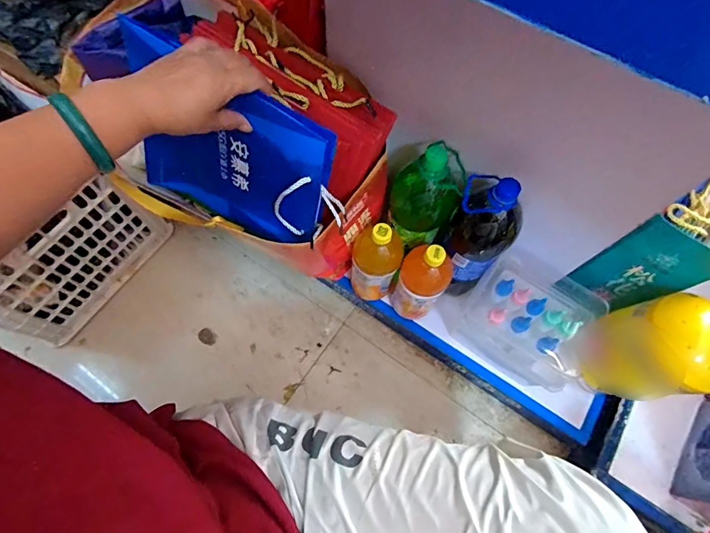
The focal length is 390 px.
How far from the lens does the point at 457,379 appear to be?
2.670ft

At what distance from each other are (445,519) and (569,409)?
20.68 inches

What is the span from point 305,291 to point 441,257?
37.1 cm

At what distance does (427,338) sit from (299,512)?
48.4cm

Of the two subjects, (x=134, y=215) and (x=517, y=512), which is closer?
(x=517, y=512)

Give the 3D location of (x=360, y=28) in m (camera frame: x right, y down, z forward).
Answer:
(0.007, -0.331, 0.548)

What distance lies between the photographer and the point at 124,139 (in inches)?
14.40

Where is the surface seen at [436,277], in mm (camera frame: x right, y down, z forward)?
(133, 18, 640)

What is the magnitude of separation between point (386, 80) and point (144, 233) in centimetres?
60.5

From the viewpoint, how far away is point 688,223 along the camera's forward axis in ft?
1.92

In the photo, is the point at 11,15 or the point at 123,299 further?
the point at 123,299

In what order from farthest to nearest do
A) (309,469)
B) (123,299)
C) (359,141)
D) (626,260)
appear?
(123,299) > (626,260) > (359,141) > (309,469)

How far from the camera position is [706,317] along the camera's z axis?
1.791 ft

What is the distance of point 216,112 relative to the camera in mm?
411

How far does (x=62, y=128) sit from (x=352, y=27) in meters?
0.39

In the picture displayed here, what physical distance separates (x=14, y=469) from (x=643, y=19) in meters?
0.39

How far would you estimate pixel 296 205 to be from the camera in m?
0.49

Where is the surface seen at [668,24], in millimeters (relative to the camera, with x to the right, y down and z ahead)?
(140, -108, 175)

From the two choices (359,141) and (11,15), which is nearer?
(359,141)

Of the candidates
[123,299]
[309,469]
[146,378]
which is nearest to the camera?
[309,469]

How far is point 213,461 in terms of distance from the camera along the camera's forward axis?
0.34 m

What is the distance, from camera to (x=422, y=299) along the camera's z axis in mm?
663

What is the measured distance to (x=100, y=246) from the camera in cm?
76.5
